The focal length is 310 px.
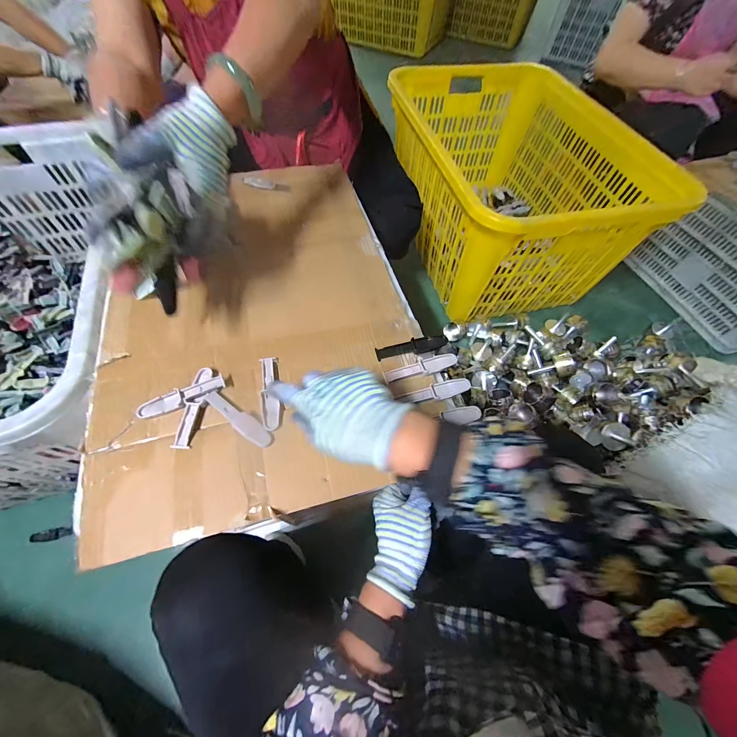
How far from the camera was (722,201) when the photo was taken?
1041mm

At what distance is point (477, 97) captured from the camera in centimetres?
118.2

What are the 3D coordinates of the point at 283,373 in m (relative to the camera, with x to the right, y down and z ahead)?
(-0.114, 0.007, 0.425)

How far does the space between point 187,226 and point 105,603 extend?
0.707m

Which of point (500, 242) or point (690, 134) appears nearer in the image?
point (500, 242)

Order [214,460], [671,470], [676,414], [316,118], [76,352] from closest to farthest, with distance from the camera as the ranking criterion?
[214,460]
[76,352]
[671,470]
[676,414]
[316,118]

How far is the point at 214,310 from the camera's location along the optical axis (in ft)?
1.560

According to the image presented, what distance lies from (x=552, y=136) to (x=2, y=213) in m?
1.725

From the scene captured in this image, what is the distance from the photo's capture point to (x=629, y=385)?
2.732 feet

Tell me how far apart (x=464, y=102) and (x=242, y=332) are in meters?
1.303

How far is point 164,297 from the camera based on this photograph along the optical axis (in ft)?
1.326

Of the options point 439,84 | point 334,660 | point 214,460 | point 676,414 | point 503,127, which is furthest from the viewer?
point 503,127

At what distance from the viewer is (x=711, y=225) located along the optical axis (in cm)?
105.2

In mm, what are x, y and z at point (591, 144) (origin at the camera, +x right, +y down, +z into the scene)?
(715, -719, 1012)

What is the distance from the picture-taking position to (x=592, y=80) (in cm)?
109.7

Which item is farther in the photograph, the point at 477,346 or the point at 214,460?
the point at 477,346

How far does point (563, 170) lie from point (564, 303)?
0.488 meters

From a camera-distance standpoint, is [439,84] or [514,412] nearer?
[514,412]

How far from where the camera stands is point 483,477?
0.241 m

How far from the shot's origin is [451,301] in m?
0.951

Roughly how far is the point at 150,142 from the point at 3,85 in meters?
1.353

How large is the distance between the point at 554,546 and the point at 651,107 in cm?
141.7

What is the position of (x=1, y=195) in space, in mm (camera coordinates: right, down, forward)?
(-959, -453, 822)
